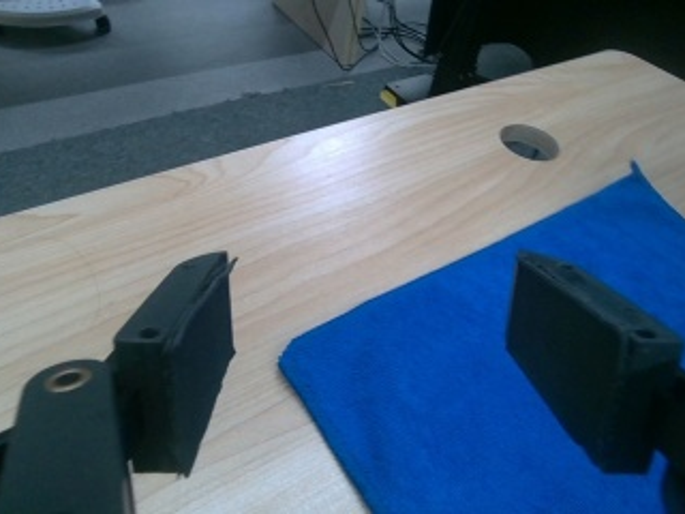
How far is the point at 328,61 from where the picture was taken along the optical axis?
1624 millimetres

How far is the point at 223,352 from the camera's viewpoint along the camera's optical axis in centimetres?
9.3

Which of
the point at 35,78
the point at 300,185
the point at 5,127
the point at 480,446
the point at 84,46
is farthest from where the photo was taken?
the point at 84,46

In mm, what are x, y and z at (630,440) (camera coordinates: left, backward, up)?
(-44, -73, -28)

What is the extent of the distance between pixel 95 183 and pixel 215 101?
456mm

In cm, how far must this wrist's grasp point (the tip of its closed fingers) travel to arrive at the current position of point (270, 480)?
12.2

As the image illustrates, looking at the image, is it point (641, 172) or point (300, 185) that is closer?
point (300, 185)

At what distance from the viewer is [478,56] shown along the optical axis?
1.49m

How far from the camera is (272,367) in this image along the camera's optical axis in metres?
0.23

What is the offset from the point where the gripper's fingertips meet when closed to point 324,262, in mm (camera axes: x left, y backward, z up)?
(16, -160, 4)

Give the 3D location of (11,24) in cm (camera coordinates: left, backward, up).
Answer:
(102.5, -138.1, 72.0)

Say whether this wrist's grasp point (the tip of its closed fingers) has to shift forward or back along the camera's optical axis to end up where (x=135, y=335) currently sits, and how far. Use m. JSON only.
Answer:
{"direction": "back", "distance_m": 0.048}

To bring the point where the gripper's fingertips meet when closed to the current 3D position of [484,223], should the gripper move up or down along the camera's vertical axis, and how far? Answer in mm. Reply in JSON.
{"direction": "up", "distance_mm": 30}

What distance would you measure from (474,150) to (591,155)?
0.10 metres

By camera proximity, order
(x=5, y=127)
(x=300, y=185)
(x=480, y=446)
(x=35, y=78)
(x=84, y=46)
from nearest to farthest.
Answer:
1. (x=480, y=446)
2. (x=300, y=185)
3. (x=5, y=127)
4. (x=35, y=78)
5. (x=84, y=46)

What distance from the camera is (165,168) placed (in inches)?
45.38

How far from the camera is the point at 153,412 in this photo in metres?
0.07

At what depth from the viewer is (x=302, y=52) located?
5.376 feet

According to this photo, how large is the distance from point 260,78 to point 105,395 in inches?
61.91

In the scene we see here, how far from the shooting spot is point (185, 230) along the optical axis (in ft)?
0.90

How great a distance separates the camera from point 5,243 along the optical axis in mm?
251

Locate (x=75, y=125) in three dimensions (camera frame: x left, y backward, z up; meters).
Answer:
(0.725, -1.223, 0.358)

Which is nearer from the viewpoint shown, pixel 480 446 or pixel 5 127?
pixel 480 446

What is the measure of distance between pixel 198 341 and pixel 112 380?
0.052 feet

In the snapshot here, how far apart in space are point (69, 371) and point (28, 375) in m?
0.18

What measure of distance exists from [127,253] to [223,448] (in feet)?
0.41

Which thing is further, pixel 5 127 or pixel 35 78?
pixel 35 78
